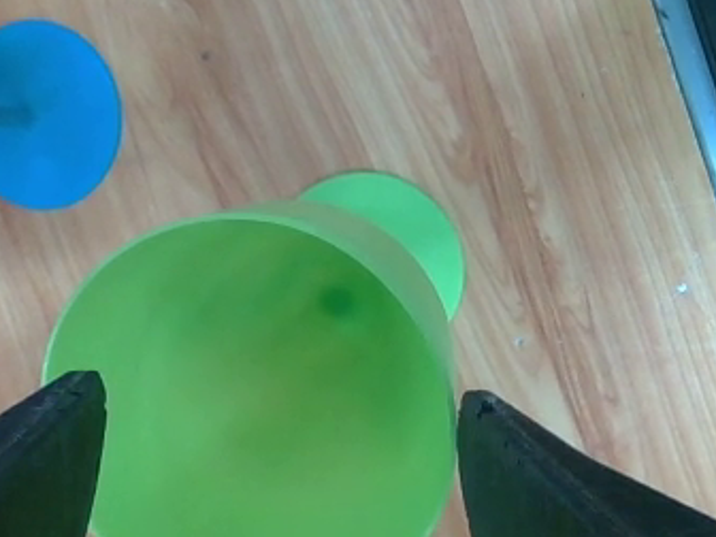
Who is nearer to the camera, the spot at 239,435 or the spot at 437,37?

It looks like the spot at 239,435 is nearer.

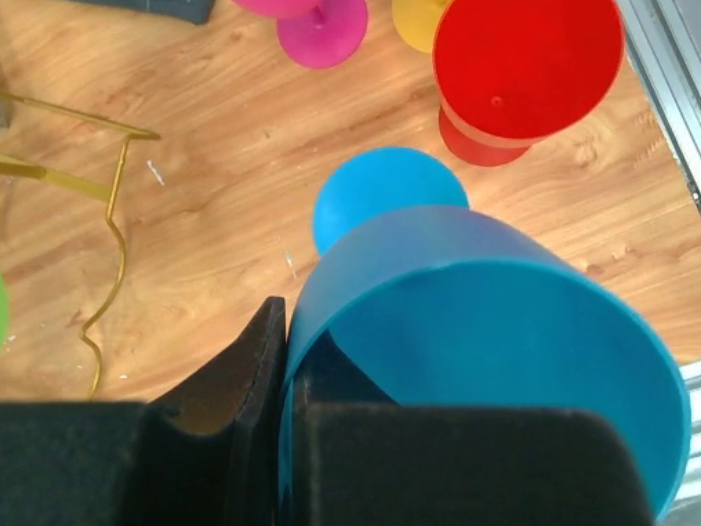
Who is nearer to the camera, the spot at 576,8 or the spot at 166,191?

It looks like the spot at 576,8 is nearer.

